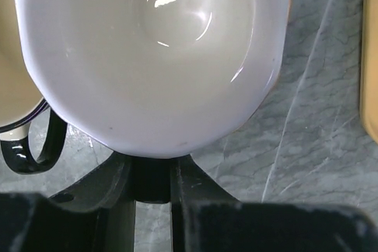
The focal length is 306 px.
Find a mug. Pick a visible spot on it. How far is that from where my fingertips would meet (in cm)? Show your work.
Where the fingertips would meet: pixel (157, 141), depth: about 14.9 cm
Mug: pixel (155, 33), depth: about 11.2 cm
Forward = object depth - fingertip depth = 11.2 - 14.9 = -3.7 cm
Right of the fingertips: about 0.1 cm
Down from the fingertips: about -4.4 cm
Distance = sqrt(forward^2 + right^2 + down^2) = sqrt((-3.7)^2 + 0.1^2 + (-4.4)^2) = 5.7 cm
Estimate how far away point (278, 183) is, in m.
0.24
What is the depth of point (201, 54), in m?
0.11
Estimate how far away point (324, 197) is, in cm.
23.9
